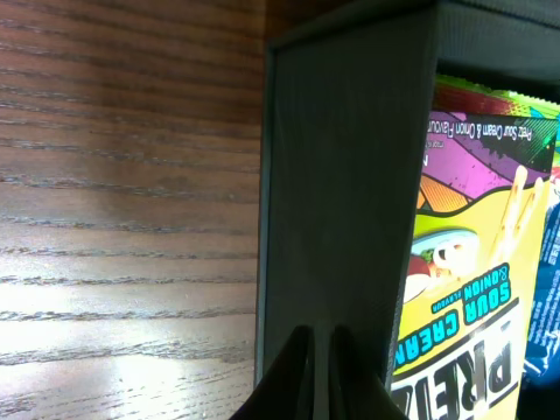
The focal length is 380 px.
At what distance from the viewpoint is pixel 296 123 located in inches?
4.66

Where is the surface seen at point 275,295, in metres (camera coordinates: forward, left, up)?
(0.143, 0.001, -0.032)

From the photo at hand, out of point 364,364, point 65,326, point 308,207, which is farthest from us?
point 65,326

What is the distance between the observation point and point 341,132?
0.313 feet

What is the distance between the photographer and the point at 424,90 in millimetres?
71

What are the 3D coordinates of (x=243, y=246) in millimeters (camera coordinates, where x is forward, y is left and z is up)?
(150, 14, -14)

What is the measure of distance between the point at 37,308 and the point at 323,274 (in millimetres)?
95

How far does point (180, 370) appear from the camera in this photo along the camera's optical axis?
0.155m

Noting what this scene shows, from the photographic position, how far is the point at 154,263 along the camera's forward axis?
14.0cm

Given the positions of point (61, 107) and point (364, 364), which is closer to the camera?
point (364, 364)

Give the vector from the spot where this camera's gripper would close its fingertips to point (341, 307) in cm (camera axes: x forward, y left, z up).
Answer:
(0.3, -0.7, 0.8)

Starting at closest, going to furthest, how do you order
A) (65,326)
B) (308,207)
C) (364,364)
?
(364,364) → (308,207) → (65,326)

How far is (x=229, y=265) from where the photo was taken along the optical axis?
0.150m

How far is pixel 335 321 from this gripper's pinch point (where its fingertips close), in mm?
9

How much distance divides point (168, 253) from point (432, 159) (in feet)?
0.314

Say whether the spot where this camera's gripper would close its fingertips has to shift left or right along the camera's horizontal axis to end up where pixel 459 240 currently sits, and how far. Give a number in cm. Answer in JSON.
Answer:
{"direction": "right", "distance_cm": 4.3}

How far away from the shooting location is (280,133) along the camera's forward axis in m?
0.130

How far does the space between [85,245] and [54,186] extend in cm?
2.1

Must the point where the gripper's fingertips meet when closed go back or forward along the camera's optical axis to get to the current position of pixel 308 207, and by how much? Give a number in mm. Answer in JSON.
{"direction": "forward", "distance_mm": 19}

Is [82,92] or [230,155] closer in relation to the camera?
[82,92]

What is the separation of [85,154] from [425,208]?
0.103 metres

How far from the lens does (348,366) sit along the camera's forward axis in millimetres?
69

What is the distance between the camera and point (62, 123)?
0.389 feet

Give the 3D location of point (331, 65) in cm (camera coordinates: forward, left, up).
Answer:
(9.8, -1.4, 3.8)

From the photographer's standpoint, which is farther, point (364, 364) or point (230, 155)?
point (230, 155)

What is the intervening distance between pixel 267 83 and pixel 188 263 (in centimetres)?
7.1

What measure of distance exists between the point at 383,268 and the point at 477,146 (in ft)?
0.170
